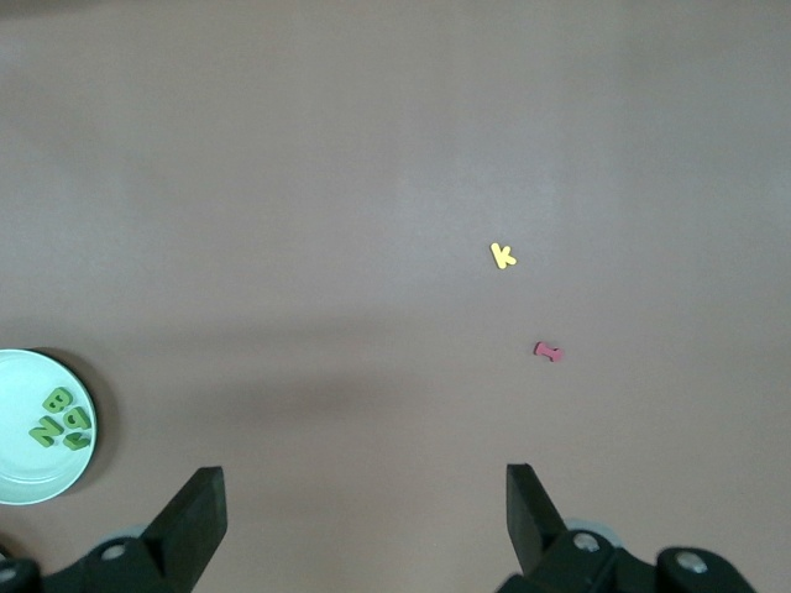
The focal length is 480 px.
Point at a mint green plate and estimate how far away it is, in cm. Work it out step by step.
Position in the image: (37, 472)
Edge pixels: (48, 357), (48, 498)
Size in pixels = 498 - 357 = 141 px
Physical size ≈ 17.7 cm
Distance = focal length * physical size / size in pixels = 480 * 17.7 / 141 = 60.3 cm
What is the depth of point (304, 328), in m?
0.611
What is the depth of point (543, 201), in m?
0.599
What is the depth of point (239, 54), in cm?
58.5
